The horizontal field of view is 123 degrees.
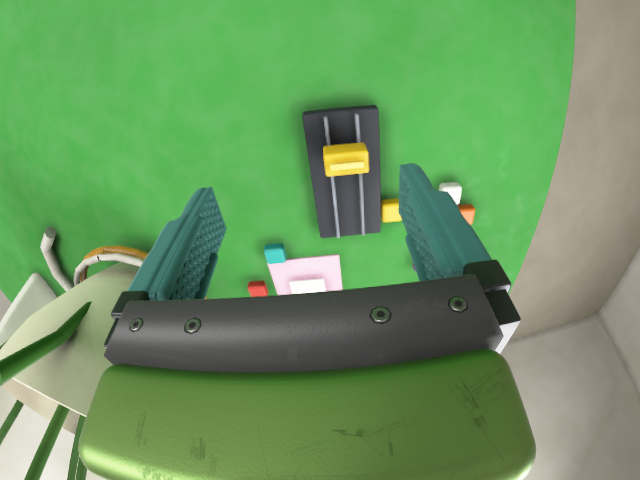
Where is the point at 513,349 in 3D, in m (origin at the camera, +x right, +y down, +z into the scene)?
(1.650, 0.934, 2.062)

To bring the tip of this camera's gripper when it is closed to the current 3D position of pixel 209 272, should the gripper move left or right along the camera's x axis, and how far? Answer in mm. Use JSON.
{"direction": "left", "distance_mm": 44}

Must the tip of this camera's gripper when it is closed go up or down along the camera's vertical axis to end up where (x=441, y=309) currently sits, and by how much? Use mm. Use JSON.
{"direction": "down", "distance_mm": 37}

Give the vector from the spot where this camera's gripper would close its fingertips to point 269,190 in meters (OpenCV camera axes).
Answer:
(-0.064, -0.047, 0.256)

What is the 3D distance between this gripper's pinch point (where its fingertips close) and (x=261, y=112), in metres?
0.24

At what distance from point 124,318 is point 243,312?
0.117 feet

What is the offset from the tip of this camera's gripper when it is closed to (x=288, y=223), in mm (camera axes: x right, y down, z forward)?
(-40, -3, 292)

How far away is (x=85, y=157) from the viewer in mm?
356

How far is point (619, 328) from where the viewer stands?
1.72 m

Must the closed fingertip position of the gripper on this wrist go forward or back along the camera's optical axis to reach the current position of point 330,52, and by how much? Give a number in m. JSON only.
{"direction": "forward", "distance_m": 0.142}

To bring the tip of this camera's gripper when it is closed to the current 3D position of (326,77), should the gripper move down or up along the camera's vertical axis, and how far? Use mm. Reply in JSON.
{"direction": "up", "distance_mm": 167}

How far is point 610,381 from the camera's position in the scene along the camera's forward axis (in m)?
1.51

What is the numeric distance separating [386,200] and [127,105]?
0.39m

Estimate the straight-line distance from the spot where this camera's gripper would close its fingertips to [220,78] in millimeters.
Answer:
257

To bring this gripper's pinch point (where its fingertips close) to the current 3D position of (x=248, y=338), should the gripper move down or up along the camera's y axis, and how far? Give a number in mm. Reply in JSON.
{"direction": "down", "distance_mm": 43}

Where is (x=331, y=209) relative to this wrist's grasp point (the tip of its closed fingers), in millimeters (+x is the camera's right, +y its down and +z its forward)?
(23, -20, 256)

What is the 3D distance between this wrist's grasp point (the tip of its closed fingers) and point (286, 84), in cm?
23.3

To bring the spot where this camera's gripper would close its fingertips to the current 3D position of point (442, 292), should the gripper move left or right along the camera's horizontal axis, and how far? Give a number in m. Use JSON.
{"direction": "right", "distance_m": 0.035}

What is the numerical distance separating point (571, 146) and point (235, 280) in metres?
1.59

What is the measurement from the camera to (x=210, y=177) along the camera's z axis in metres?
0.39
